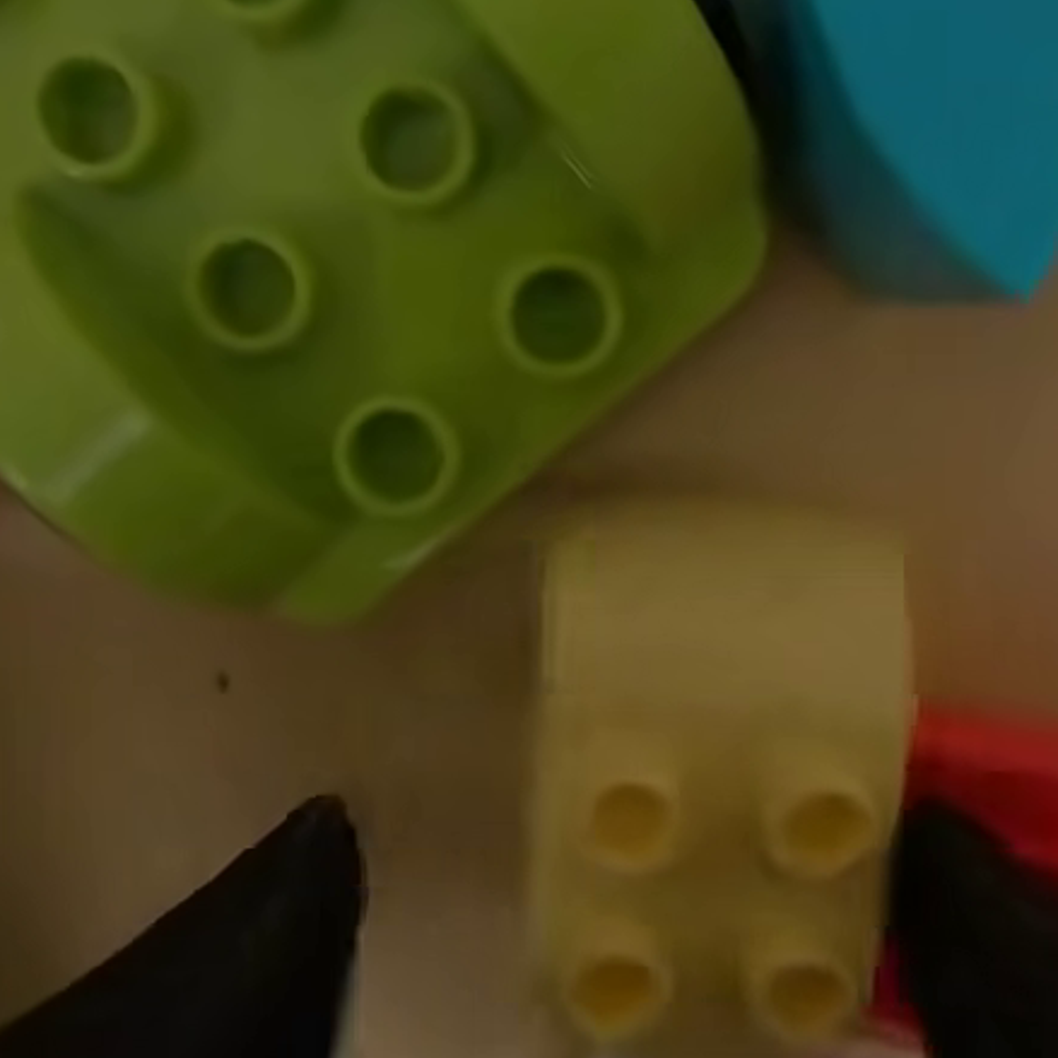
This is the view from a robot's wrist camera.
Prompt: The green studded plastic block at (316, 234) stays where it is. Does the small yellow two-by-two-stud plastic block at (719, 647) need to be moved left or right to reach it?
Response: Left.

Prompt: I need to know whether the small yellow two-by-two-stud plastic block at (719, 647) is narrow enough for fingers that open to 6 cm. Is it? Reply YES or NO.
Response: YES.

Prompt: Toward the green studded plastic block at (316, 234), does the small yellow two-by-two-stud plastic block at (719, 647) need to move up or down in the image?
Response: Up.

